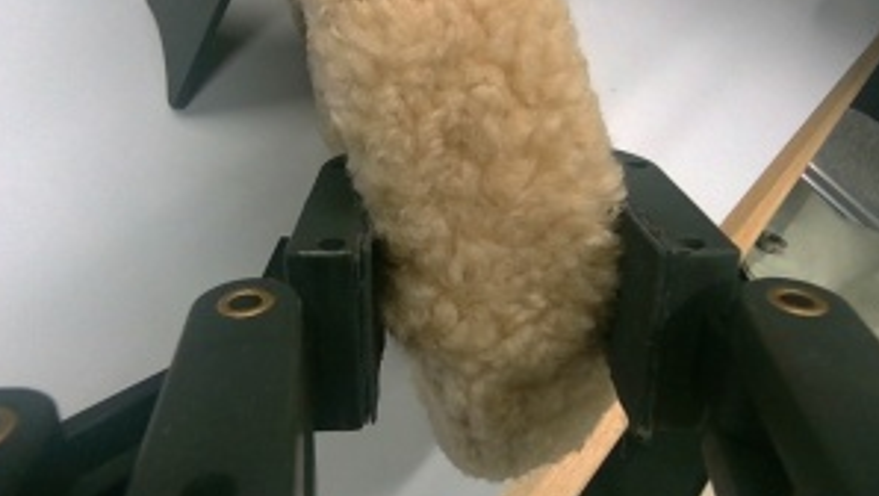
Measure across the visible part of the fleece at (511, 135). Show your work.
Real size: about 3.7 cm
Edge pixels: (355, 186), (599, 107)
Size in pixels = sqrt((599 - 355)^2 + (186 - 107)^2) = 256 px
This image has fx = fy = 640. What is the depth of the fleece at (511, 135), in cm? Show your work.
Distance from the camera = focal length * real size / size in pixels = 640 * 3.7 / 256 = 9.2 cm
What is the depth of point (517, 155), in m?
0.089
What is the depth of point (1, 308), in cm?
15.4
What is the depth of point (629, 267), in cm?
8.9
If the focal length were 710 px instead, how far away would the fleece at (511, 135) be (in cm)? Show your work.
Distance from the camera = focal length * real size / size in pixels = 710 * 3.7 / 256 = 10.3 cm
